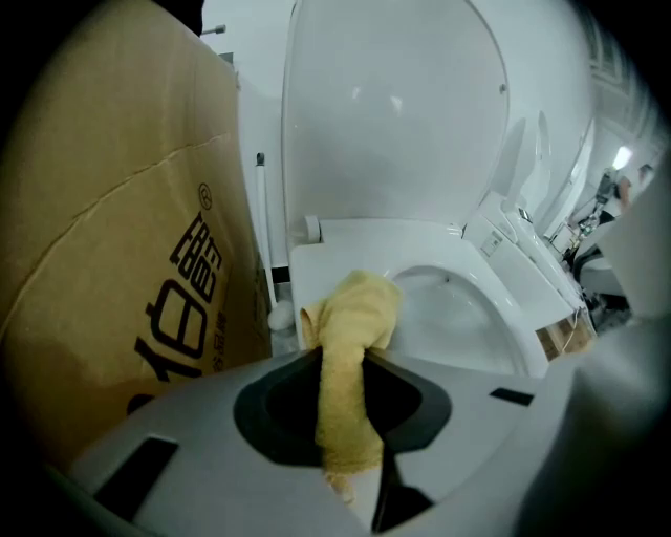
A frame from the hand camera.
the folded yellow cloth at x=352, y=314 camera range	0.101m.
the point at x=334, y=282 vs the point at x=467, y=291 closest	The point at x=334, y=282.
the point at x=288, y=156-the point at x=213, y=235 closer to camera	The point at x=288, y=156.
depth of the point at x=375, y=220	0.220m.
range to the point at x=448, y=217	0.260m.
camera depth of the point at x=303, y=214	0.187m.
